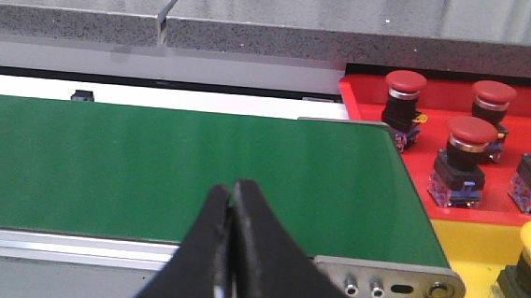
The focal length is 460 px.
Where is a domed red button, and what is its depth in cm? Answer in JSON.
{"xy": [473, 131], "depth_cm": 36.4}
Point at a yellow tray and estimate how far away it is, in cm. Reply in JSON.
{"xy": [478, 248], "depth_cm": 34.1}
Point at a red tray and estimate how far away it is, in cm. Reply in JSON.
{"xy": [444, 99], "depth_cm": 55.0}
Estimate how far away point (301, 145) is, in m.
0.350
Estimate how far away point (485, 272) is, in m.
0.337
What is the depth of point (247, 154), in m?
0.336
